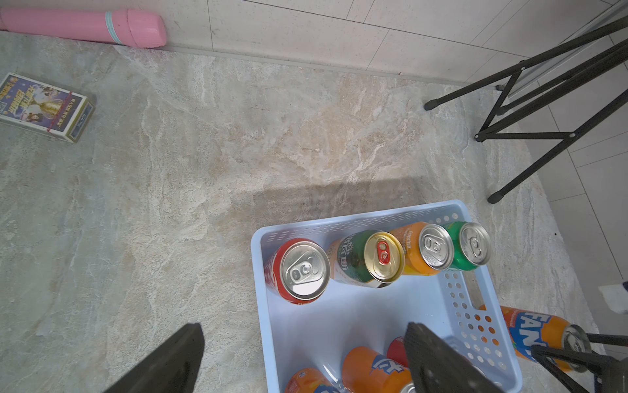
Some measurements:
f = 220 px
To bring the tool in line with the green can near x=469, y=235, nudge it right.
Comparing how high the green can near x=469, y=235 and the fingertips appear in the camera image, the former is higher.
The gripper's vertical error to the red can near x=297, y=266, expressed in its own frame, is 6 cm down.
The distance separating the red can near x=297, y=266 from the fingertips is 12 cm.
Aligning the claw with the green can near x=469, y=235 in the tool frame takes 22 cm right and 8 cm down.
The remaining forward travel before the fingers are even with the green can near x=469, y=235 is 18 cm.
